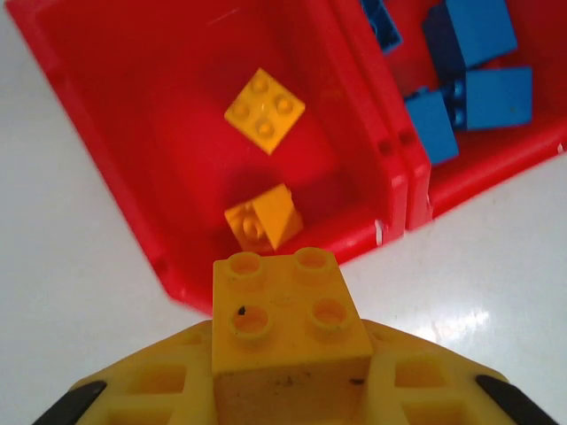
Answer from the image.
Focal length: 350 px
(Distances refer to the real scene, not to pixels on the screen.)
- Any idea how far point (103, 220) is from point (332, 17)?
- 183 mm
- From where this photo was taken, how far away is point (445, 21)?
- 198 mm
- How far is point (35, 108) from where the picture was taken?
- 217 mm
- How far apart are point (398, 129) and point (35, 108) in real space, point to point?
- 218 mm
- Is it the case that point (103, 220) lies farther from the camera than point (398, 129)? (yes/no)
- yes
- Which is farther from the spot the photo was taken from, point (332, 17) or point (137, 54)?
- point (137, 54)
- Is point (174, 26) less than 400 mm from the camera? (yes/no)
- yes
